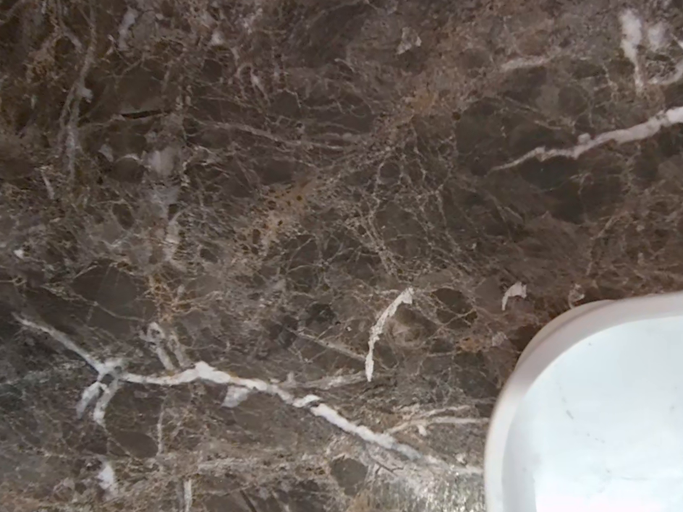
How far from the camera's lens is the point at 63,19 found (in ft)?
0.771

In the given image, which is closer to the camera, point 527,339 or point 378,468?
point 527,339

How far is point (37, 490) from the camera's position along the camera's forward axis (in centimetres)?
25.5

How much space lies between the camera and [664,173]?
0.554ft

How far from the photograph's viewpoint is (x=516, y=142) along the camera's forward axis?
18.5 centimetres

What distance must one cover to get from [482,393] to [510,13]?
0.460 ft

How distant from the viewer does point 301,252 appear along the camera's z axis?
0.695 ft

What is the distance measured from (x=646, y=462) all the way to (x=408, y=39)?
185mm

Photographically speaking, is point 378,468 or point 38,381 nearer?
point 378,468

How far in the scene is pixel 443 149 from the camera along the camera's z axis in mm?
193

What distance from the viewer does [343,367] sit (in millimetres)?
209

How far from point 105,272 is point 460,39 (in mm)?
174

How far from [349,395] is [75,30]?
0.178 metres

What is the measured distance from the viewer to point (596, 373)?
0.581 ft

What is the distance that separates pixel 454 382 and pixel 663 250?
98mm

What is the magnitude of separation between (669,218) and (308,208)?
0.144 meters

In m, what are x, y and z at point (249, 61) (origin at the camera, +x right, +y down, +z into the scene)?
(-0.033, -0.071, 0.214)

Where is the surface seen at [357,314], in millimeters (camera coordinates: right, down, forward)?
(8, 24, 206)

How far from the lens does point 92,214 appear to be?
23.7cm

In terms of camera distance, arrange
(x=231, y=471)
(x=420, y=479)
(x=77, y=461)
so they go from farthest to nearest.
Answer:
(x=77, y=461), (x=231, y=471), (x=420, y=479)

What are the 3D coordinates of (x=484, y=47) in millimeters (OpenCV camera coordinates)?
(56, -74, 187)

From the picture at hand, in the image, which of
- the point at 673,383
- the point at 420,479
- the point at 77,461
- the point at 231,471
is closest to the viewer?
the point at 673,383

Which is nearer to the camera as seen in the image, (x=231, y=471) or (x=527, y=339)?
(x=527, y=339)
